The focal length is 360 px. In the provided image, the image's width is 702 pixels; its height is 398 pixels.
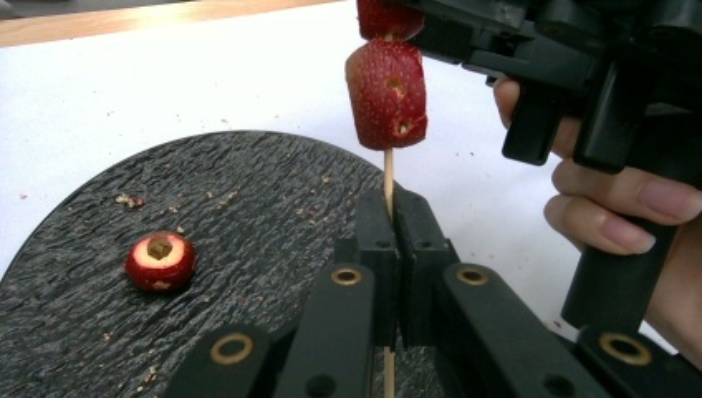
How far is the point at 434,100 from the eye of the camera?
36.7 cm

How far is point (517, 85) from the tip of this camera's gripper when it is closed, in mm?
81

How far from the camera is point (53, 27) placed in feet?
1.122

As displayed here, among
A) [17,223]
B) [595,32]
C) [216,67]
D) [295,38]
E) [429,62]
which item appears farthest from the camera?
[429,62]

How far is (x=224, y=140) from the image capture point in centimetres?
23.6

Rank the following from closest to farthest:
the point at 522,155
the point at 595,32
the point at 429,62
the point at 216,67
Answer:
the point at 595,32, the point at 522,155, the point at 216,67, the point at 429,62

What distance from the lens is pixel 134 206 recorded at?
0.194m

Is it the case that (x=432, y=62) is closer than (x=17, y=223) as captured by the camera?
No

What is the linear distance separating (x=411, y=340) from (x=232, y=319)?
0.390ft

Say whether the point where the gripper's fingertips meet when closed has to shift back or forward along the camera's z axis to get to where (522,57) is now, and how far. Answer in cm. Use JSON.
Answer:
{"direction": "forward", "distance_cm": 2.2}

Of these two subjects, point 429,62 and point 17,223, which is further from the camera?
point 429,62

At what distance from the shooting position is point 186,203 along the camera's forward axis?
206 mm

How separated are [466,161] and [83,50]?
34.4cm

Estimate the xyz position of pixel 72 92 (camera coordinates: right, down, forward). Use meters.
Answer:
(-0.210, -0.081, 0.269)

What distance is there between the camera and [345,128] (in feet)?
1.004

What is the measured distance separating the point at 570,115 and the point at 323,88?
239 mm

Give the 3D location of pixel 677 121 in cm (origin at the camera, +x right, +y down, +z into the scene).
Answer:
(10.8, -2.5, 11.7)

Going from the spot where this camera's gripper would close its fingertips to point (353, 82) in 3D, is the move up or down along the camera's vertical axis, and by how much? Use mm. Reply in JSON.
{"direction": "up", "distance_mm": 36}

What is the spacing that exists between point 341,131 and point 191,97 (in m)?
0.127

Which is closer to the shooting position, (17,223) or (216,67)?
(17,223)

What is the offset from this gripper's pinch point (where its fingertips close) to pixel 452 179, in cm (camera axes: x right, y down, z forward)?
(7.2, -2.2, 17.4)

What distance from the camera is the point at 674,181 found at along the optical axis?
0.111 m

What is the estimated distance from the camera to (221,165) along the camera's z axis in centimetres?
22.7

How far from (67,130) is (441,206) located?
0.267 m

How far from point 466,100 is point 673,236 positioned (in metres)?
0.284

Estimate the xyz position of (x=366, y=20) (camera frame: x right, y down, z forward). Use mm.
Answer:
(4, -46, 93)

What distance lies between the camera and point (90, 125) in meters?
0.250
